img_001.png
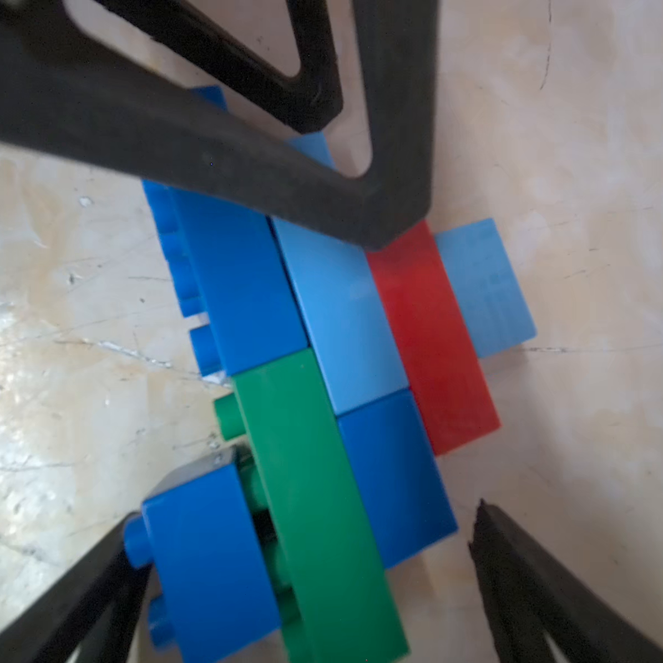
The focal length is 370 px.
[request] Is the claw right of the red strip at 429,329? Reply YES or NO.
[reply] NO
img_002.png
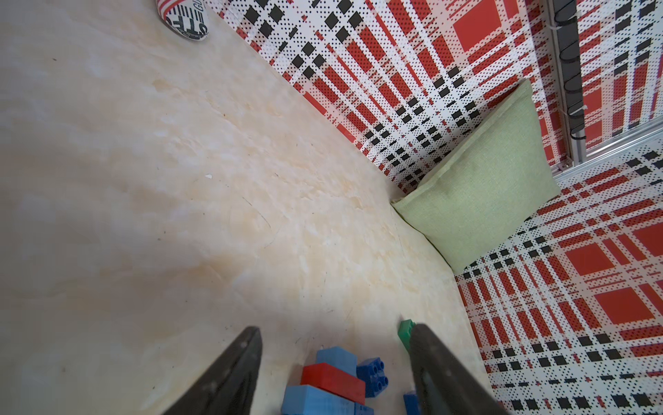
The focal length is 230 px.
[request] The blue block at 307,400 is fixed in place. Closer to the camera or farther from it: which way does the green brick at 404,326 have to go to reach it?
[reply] closer
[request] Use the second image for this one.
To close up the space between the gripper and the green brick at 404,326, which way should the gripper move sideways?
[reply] right
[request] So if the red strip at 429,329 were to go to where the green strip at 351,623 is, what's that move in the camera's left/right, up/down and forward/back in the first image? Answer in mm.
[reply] left by 20 mm, then down by 57 mm, then back by 13 mm
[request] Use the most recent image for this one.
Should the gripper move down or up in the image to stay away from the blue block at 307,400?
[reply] up
